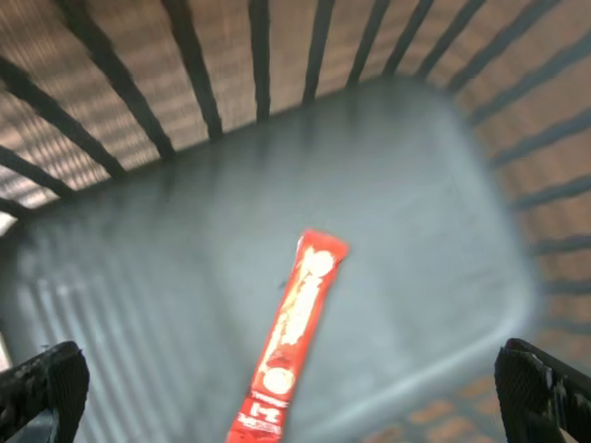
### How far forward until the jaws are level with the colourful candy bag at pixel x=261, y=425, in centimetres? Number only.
11.3

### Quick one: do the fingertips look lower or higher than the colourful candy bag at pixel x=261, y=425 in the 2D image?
higher

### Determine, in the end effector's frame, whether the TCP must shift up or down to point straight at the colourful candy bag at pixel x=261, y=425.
down

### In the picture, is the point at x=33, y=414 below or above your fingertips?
below

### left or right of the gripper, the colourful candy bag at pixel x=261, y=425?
left

